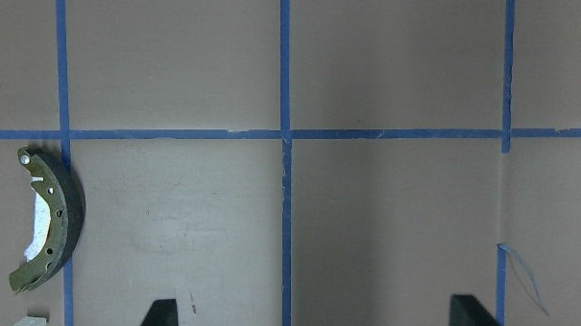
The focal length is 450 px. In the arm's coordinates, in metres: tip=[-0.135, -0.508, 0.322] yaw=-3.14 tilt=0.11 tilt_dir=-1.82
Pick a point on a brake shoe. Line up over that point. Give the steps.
Brake shoe: pixel (57, 221)
Where the gripper would land: (282, 197)
Offset right in the picture ≈ -0.239 m
Offset up in the picture ≈ -0.019 m
Picture right, in the arm's axes = (cos(yaw), sin(yaw)) = (cos(-3.14), sin(-3.14)) = (-1.000, -0.002)
Picture up, in the arm's axes = (-sin(yaw), cos(yaw)) = (0.002, -1.000)
Move = offset right · picture right + offset up · picture up = -0.239 · (-1.000, -0.002) + (-0.019) · (0.002, -1.000) = (0.239, 0.019) m
New position = tip + move = (-0.135, -0.508) + (0.239, 0.019) = (0.104, -0.489) m
Distance to move = √(0.239² + 0.019²) = 0.240 m
Lined up to begin with (within 0.02 m)? 0.240 ≥ 0.02, so no
